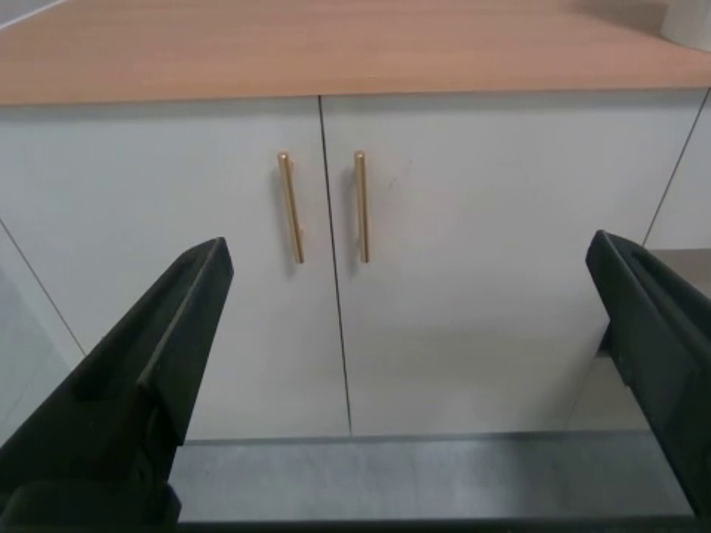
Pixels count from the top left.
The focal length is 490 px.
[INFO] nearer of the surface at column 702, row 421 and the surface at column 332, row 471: The surface at column 702, row 421
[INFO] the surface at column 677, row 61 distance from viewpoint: 18.2 inches
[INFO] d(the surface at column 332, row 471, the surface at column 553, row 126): 31.0 inches
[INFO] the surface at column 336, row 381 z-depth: 30.6 inches
